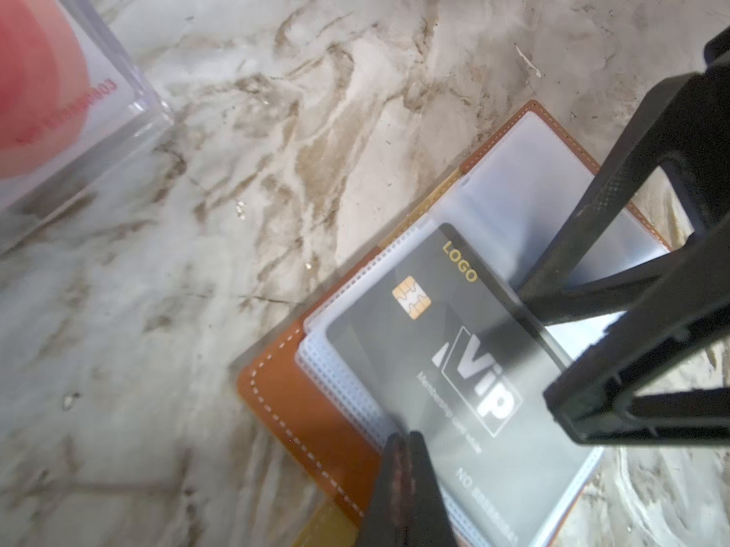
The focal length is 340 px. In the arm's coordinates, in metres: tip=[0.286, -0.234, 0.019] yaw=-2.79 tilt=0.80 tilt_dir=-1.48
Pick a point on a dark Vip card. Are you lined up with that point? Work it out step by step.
Dark Vip card: at (454, 364)
Going straight down, the gripper lands at: (392, 451)
Offset right in the image ≈ 0.017 m
Offset up in the image ≈ 0.024 m
Image right, in the arm's axes = (cos(yaw), sin(yaw)) = (cos(-2.79), sin(-2.79)) = (-0.939, -0.344)
Image up, in the arm's axes = (-sin(yaw), cos(yaw)) = (0.344, -0.939)
Move = offset right · image right + offset up · image up = 0.017 · (-0.939, -0.344) + 0.024 · (0.344, -0.939) = (-0.008, -0.028) m
Goal = tip + move = (0.286, -0.234) + (-0.008, -0.028) = (0.278, -0.262) m
Distance to move = √((-0.008)² + (-0.028)²) = 0.029 m
Lined up (within 0.02 m)? 0.029 ≥ 0.02, so no
